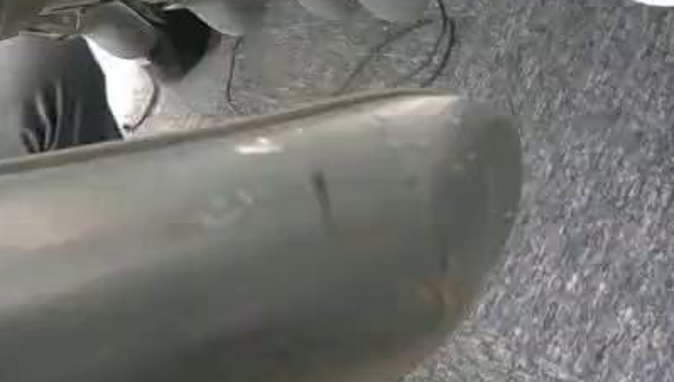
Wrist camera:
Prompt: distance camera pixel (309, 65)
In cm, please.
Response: About 106.3cm.

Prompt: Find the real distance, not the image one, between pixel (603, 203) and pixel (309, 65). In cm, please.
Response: About 50.5cm.

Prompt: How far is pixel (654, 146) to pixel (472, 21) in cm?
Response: About 28.5cm.

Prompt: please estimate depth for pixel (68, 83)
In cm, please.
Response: About 67.5cm.

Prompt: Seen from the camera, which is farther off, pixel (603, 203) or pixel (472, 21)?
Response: Pixel (472, 21).

